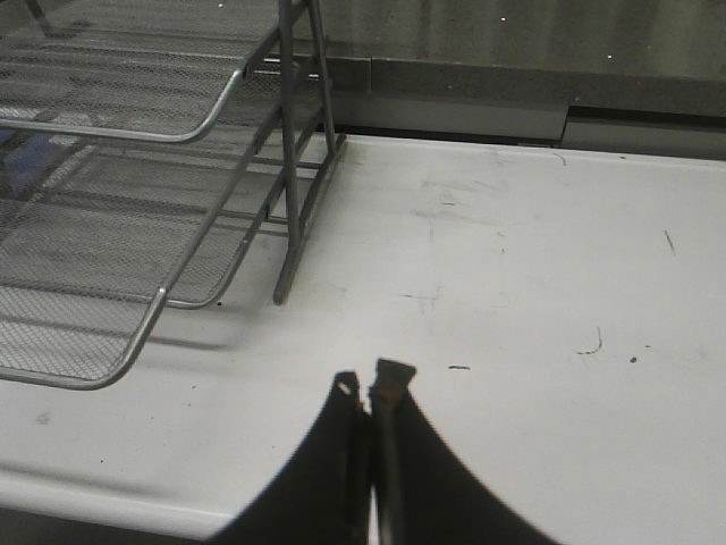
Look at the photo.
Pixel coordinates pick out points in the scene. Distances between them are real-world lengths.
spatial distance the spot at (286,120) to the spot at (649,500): 0.354 m
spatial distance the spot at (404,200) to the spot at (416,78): 0.143 m
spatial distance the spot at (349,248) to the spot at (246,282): 0.100 m
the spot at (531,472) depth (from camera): 0.348 m
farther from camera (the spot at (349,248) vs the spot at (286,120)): the spot at (349,248)
